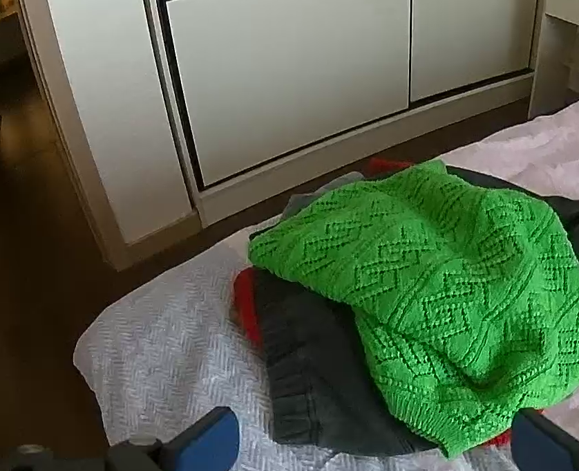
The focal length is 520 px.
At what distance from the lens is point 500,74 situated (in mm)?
2126

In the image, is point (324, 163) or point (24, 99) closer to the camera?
point (324, 163)

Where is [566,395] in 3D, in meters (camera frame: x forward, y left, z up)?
(0.494, -0.304, -0.175)

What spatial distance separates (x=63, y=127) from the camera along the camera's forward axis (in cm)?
128.7

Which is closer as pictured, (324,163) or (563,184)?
(563,184)

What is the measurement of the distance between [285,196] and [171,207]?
418 mm

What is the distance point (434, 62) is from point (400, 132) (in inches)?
12.32

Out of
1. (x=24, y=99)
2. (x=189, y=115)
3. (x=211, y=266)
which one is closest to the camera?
(x=211, y=266)

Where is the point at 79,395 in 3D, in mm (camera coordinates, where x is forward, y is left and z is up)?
(1285, 587, -414)

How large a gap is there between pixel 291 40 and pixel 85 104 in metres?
0.655

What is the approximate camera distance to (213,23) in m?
1.397

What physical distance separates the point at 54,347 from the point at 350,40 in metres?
1.353

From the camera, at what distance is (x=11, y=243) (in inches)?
73.08

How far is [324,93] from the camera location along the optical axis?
5.648 ft

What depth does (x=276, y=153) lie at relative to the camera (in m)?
1.741

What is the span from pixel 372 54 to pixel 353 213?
1313 mm

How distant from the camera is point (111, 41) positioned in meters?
1.252

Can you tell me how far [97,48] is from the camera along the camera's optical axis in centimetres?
124.0

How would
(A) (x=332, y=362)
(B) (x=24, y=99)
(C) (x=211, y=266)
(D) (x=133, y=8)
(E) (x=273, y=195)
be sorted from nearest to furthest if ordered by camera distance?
(A) (x=332, y=362) → (C) (x=211, y=266) → (D) (x=133, y=8) → (E) (x=273, y=195) → (B) (x=24, y=99)

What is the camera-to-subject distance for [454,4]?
1.788 meters

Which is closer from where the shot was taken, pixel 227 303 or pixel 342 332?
pixel 342 332

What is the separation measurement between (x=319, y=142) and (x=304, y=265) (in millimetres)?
1311

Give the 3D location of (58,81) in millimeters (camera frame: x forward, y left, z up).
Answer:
(1223, 616, 408)
